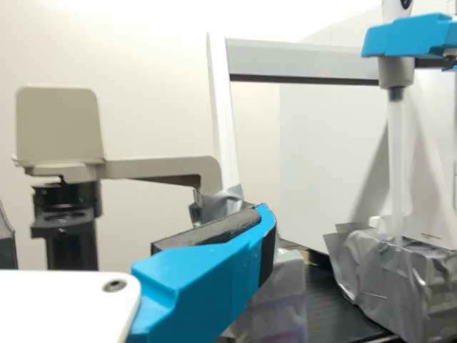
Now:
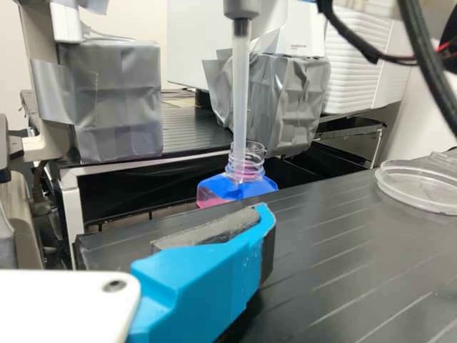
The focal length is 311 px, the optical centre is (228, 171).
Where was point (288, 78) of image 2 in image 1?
[428, 274]
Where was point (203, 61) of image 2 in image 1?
[324, 236]
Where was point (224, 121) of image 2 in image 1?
[353, 298]
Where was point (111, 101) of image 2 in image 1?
[265, 313]
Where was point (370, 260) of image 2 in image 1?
out of view
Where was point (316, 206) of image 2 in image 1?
out of view
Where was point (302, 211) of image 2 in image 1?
out of view
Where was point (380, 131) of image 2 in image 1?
out of view
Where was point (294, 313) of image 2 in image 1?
out of view
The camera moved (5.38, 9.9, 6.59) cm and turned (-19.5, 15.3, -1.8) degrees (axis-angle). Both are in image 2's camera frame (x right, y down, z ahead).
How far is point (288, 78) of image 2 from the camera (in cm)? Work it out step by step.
Match in image 1: (428, 274)
Lens distortion: small
Without the rotation = (428, 274) rotated by (19.5, -15.3, 1.8) degrees = (318, 163)
Disparity in y = 163 - 78 = 85 px
Pixels from centre = 163 - 171 = -8 px
Depth = (focal length × move down - pixels from centre × move ahead) / disparity = (311 × 9.9 - (-8) × 6.59) / 85 = (3078.9 - (-52.72)) / 85 = 3131.62 / 85 = 36.8 cm
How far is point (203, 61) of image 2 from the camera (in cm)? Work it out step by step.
Match in image 1: (324, 236)
Lens distortion: small
Without the rotation = (324, 236) rotated by (19.5, -15.3, 1.8) degrees = (236, 129)
Disparity in y = 129 - 61 = 68 px
Pixels from centre = 129 - 171 = -42 px
Depth = (focal length × move down - pixels from centre × move ahead) / disparity = (311 × 9.9 - (-42) × 6.59) / 68 = (3078.9 - (-276.78)) / 68 = 3355.68 / 68 = 49.3 cm
